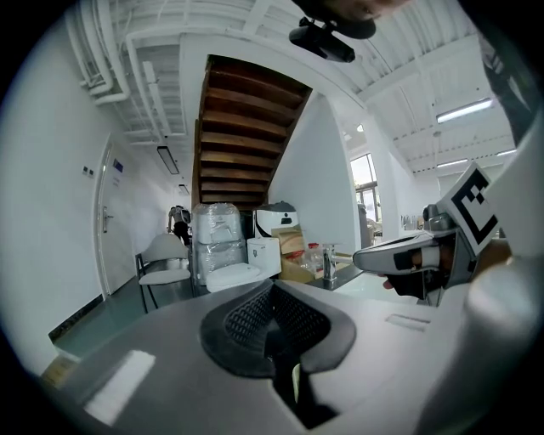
Prompt: How far is the spot at pixel (323, 157) from where the picture was taken? Reply in plain English.
Response: The estimated depth of the spot at pixel (323, 157) from the camera is 1.35 m.

Prompt: depth of the chair seen at (165, 276)
Reply in plain English.
Response: The estimated depth of the chair seen at (165, 276) from the camera is 0.86 m.

Prompt: Camera distance of the spot at pixel (169, 255)? Reply in plain English.
Response: The spot at pixel (169, 255) appears at a camera distance of 1.08 m.

Prompt: Roughly how far is the chair seen at (165, 276) from the spot at pixel (240, 230) in the actual scene? Reply in plain English.
Response: The vector from the chair seen at (165, 276) to the spot at pixel (240, 230) has a length of 0.89 m.

Prompt: Depth of the spot at pixel (198, 262) from the viewer? Reply in plain English.
Response: The spot at pixel (198, 262) is at a depth of 1.17 m.

Prompt: Which is nearer to us in this shot, the spot at pixel (359, 174) or the spot at pixel (240, 230)? Reply in plain English.
Response: The spot at pixel (359, 174) and the spot at pixel (240, 230) differ in depth, and the closer of them is the spot at pixel (240, 230).

